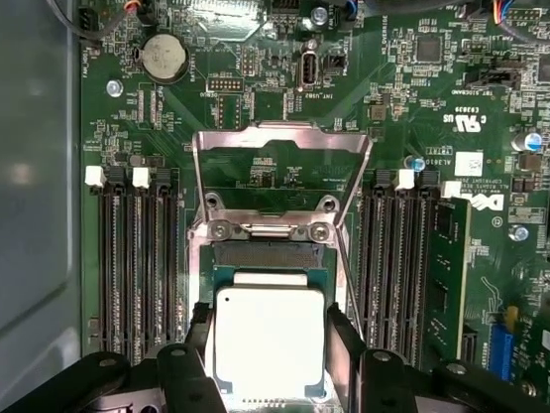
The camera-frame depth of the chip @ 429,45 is 7.2 inches.
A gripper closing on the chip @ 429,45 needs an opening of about 0.5 inches.
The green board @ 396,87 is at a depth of 7.2 inches.
